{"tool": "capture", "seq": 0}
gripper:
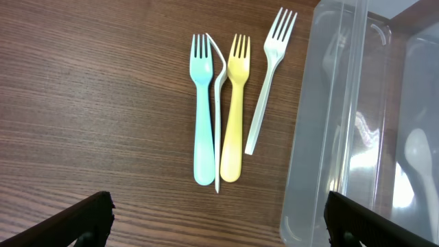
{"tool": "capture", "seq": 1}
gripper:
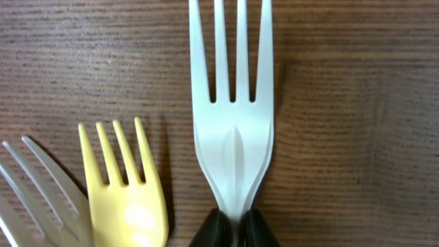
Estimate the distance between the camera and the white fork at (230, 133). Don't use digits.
Nine centimetres

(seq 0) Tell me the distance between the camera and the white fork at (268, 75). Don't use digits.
Twenty-five centimetres

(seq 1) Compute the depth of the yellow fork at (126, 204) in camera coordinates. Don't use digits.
Nine centimetres

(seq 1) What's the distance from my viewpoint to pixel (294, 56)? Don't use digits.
Nine centimetres

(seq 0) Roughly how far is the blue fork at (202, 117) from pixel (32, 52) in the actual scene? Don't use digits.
Eighteen centimetres

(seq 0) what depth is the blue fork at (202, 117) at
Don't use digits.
Twenty-three centimetres

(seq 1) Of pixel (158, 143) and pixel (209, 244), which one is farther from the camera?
Pixel (158, 143)

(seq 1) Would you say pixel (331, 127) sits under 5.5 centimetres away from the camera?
No

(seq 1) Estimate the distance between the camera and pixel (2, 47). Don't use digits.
Nine centimetres

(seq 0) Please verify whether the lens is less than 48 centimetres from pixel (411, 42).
Yes

